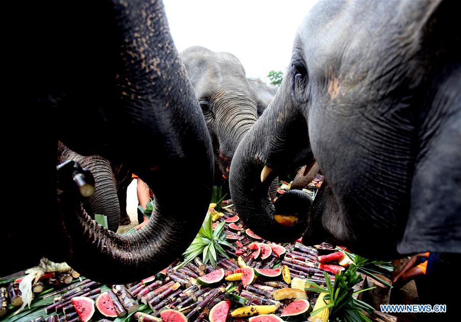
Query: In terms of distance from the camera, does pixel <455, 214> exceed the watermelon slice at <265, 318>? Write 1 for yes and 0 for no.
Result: 0
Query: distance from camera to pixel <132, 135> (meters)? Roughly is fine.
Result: about 0.77 m
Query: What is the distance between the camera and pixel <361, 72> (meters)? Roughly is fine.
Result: about 0.77 m
